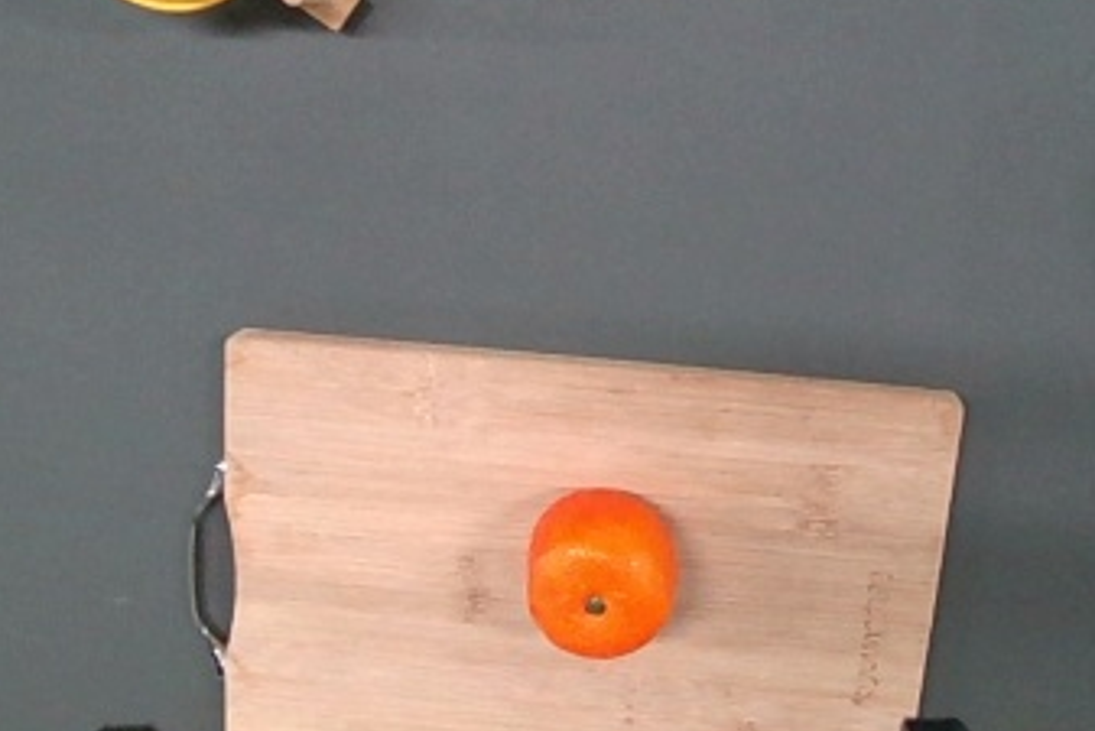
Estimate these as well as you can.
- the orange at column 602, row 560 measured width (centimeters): 6
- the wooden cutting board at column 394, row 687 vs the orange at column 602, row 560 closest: orange
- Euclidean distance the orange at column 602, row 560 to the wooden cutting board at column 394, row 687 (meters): 0.15
